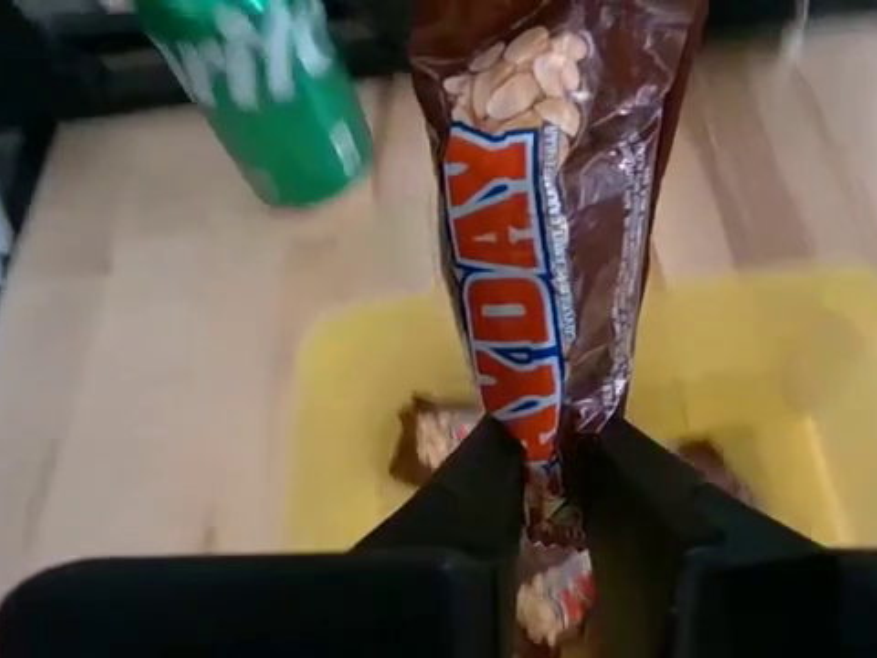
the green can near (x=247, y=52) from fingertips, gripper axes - 101 mm to the left, then 74 mm up, then 133 mm forward.
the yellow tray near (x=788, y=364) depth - 210 mm.
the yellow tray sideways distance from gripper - 92 mm to the right.
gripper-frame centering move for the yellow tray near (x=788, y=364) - 92 mm to the right, then 30 mm down.
